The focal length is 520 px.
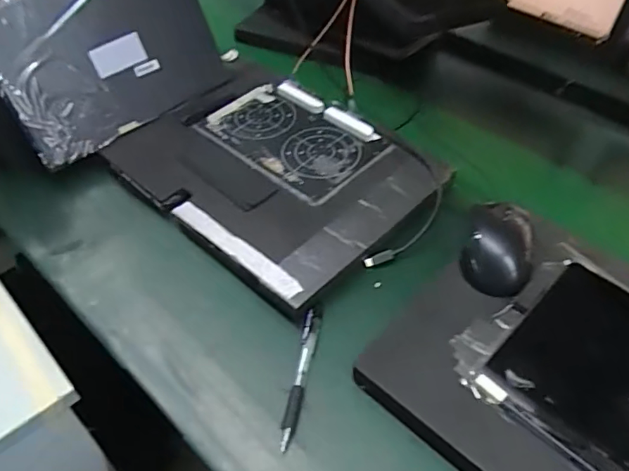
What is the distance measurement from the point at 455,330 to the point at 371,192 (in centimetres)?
17.7

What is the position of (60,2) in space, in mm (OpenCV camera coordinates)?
(-262, -240, 540)

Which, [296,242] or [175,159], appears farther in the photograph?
[175,159]

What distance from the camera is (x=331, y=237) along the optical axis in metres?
0.517

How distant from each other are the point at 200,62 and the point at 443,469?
566 mm

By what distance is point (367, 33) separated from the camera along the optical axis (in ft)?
2.296

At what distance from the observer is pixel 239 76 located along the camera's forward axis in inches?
28.04

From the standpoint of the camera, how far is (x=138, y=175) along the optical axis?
56.7 cm

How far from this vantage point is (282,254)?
0.504 m

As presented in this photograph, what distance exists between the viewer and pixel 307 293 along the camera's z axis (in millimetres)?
481

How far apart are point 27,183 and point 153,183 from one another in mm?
154

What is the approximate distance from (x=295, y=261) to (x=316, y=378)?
0.112 m

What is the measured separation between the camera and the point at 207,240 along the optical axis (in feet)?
1.699

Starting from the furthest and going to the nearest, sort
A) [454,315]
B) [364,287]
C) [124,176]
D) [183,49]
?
[183,49]
[124,176]
[364,287]
[454,315]

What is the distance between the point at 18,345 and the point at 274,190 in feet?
1.115

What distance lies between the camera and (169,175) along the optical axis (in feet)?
1.849

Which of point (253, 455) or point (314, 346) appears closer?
point (253, 455)

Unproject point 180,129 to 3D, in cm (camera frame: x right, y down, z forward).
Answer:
(-15.6, -12.3, 60.9)

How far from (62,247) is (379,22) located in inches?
18.69

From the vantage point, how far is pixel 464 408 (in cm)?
40.6

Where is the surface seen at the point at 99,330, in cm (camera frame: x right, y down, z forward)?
(-19.6, 8.7, 47.9)

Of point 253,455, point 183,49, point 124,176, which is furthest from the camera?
point 183,49
